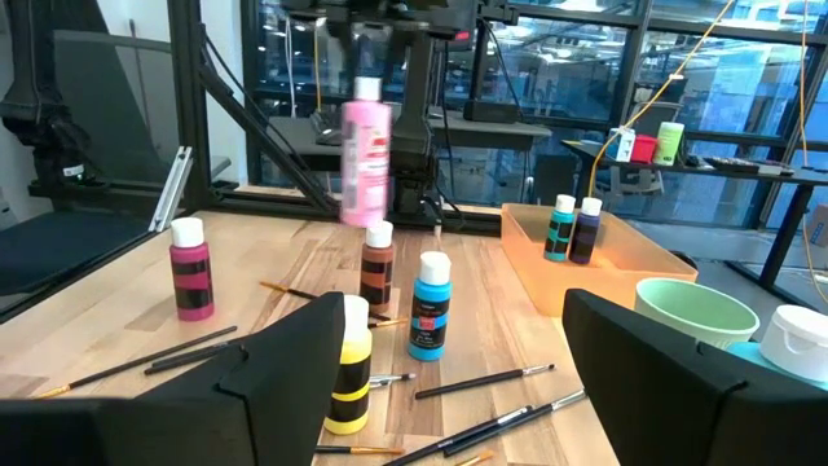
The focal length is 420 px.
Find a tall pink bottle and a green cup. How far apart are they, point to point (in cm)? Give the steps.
Tall pink bottle: pixel (366, 114), depth ≈ 44.1 cm
Green cup: pixel (679, 303), depth ≈ 35.1 cm
Gap across the image ≈ 33.1 cm
Depth gap = 44.1 − 35.1 = 9.0 cm
Total distance = √(gap across the image² + depth gap²) = √(33.1² + 9.0²) = 34.3 cm
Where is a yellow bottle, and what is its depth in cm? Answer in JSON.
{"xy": [346, 418], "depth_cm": 29.7}
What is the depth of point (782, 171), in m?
2.227
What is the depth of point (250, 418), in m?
0.058
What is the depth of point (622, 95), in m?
3.450
